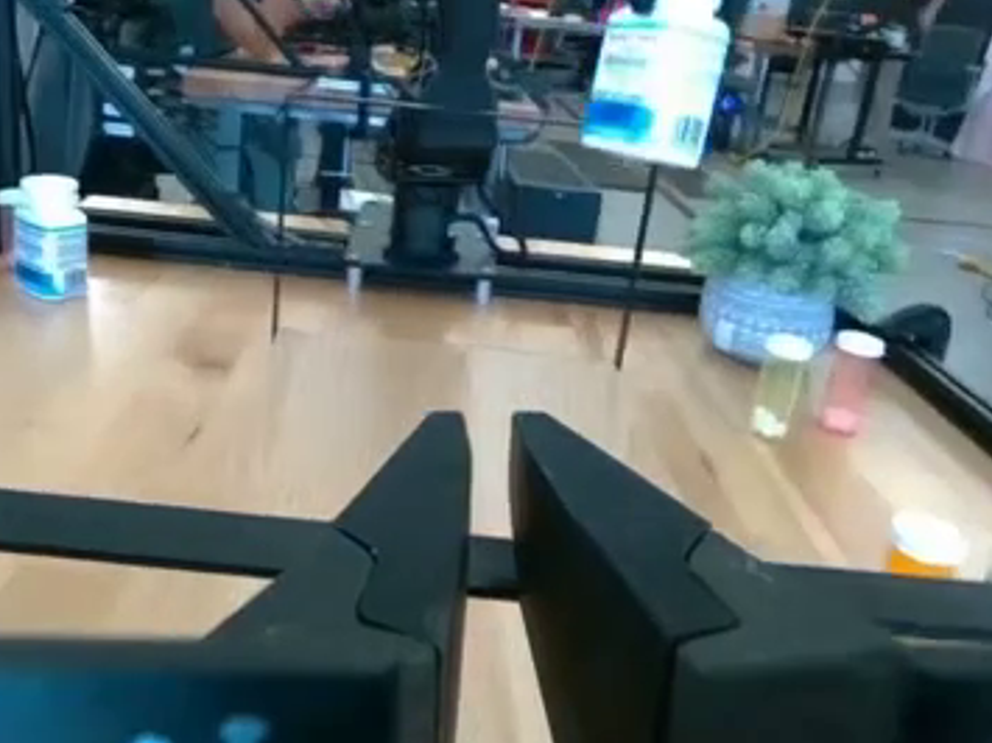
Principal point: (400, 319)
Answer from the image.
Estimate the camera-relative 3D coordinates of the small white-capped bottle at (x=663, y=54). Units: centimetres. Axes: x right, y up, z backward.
(11.4, 10.7, -37.9)
